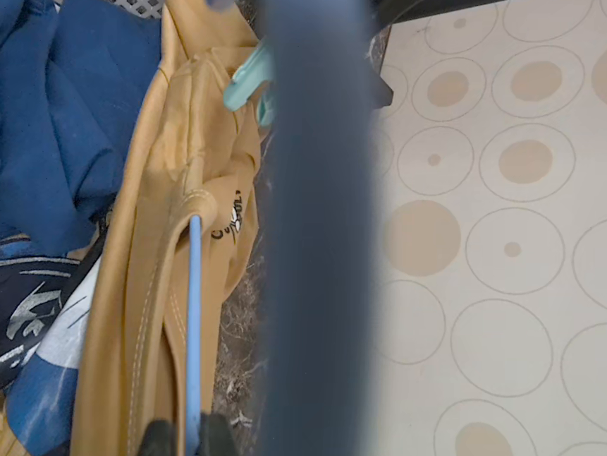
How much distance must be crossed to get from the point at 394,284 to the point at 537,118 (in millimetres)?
276

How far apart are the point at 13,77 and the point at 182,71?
8.8cm

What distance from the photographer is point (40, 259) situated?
0.231 metres

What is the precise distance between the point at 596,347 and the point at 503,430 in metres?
0.127

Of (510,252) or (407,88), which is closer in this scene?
(510,252)

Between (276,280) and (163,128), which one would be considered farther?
(163,128)

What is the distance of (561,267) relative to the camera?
2.113 ft

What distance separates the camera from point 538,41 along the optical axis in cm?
73.9

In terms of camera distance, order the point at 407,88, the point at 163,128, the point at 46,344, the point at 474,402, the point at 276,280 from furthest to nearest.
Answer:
the point at 407,88 → the point at 474,402 → the point at 163,128 → the point at 46,344 → the point at 276,280

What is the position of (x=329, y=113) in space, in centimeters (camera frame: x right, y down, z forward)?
(0.2, -1.0, 4.6)

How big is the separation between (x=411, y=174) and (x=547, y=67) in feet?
0.705

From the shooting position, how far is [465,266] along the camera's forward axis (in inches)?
27.39

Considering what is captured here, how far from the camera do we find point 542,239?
0.663m

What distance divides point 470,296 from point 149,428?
0.639 metres

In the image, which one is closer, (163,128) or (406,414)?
(163,128)

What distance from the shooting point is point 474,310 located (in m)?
0.675

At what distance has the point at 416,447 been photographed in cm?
65.9

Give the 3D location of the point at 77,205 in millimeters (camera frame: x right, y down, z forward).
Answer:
(-112, -10, 216)

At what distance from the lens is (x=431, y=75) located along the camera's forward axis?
2.639ft

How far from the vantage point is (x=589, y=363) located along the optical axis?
23.88 inches

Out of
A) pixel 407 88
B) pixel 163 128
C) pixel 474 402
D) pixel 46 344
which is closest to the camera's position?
pixel 46 344

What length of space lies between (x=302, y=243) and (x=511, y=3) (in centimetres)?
84.8

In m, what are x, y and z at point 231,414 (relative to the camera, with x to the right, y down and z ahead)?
(-0.089, 0.199, 0.573)
